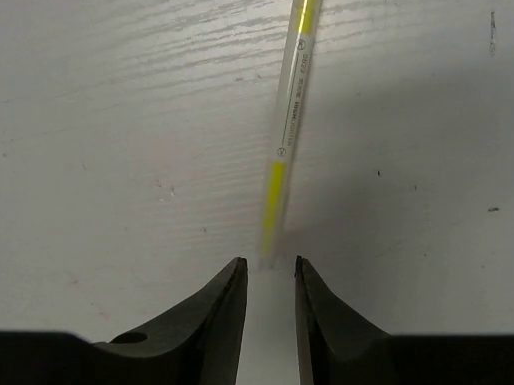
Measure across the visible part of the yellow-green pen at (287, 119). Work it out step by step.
Physical size ~ 1.1 cm
Edges: (274, 117), (300, 121)
Size in pixels = sqrt((300 - 274)**2 + (121 - 117)**2) = 26 px
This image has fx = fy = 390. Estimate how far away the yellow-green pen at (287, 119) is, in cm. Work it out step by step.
Depth = focal length * physical size / size in pixels = 390 * 1.1 / 26 = 16.5 cm
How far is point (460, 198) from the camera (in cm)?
16.4
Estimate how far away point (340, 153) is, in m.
0.162
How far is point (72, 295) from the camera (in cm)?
20.0
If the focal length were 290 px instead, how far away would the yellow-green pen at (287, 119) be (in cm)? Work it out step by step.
Depth = focal length * physical size / size in pixels = 290 * 1.1 / 26 = 12.3 cm
